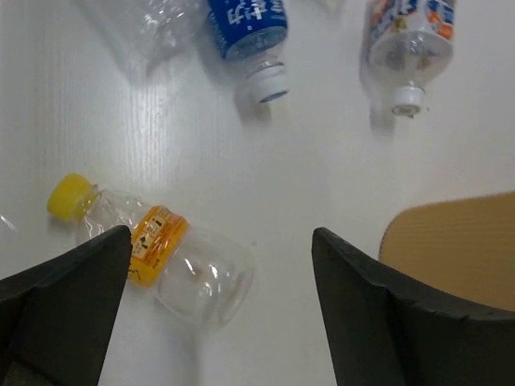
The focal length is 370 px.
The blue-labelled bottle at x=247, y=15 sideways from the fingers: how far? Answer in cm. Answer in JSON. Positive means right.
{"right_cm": 1.5}
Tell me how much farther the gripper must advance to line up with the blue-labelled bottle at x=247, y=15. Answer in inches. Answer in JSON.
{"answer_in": 7.5}
